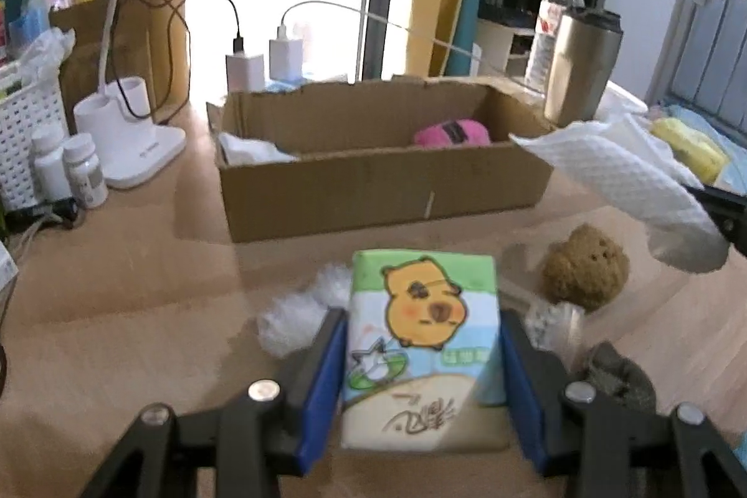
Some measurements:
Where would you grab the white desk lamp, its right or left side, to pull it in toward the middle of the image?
right
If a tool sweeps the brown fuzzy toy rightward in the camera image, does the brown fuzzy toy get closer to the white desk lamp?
no
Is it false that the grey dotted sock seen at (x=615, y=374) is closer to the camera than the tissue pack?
yes
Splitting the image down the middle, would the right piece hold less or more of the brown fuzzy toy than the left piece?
more
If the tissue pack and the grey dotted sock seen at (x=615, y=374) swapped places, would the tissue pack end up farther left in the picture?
no
